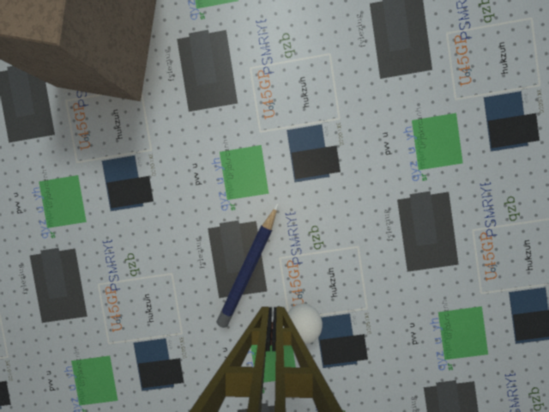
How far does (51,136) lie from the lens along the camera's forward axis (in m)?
0.20

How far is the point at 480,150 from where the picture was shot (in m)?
0.19

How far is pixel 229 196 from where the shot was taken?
0.641ft

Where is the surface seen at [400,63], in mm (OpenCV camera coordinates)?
(101, -114, 187)

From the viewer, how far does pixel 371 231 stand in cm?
19.2

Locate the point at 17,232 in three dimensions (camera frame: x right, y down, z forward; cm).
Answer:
(-22.2, 2.3, 20.3)

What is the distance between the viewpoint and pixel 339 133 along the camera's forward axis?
191 millimetres

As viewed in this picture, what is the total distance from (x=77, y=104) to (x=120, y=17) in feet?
0.27

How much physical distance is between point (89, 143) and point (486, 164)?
1.074ft

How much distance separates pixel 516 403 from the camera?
193mm

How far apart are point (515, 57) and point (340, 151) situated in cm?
15.4

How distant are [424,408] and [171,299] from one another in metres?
0.23

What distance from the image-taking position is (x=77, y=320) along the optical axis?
0.667 ft

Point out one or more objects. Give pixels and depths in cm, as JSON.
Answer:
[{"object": "pencil", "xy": [246, 270], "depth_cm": 18.7}, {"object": "bulb", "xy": [305, 322], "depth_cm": 17.0}]

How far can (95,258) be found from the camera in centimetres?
20.1
